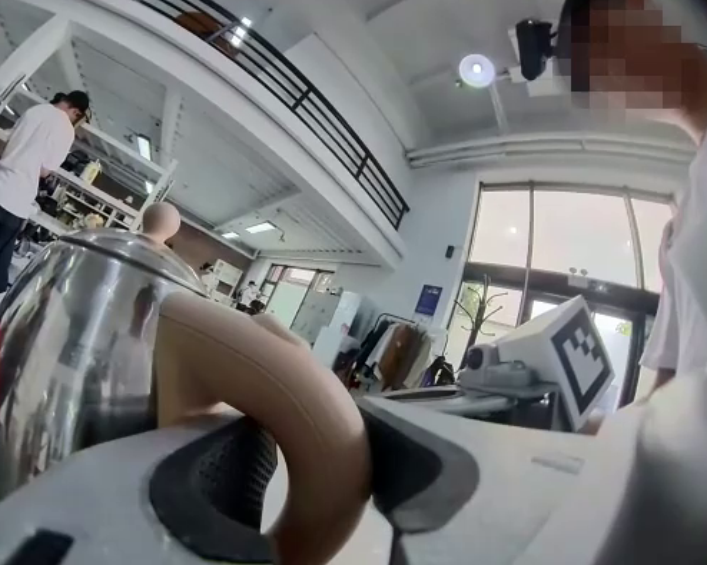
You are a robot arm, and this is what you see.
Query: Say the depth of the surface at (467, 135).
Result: ~12.8ft
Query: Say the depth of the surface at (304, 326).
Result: ~12.4ft
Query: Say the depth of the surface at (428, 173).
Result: ~14.0ft
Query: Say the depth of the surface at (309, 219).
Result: ~12.4ft
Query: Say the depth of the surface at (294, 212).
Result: ~12.0ft
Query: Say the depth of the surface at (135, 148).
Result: ~6.8ft
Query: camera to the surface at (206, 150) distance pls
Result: ~8.3ft
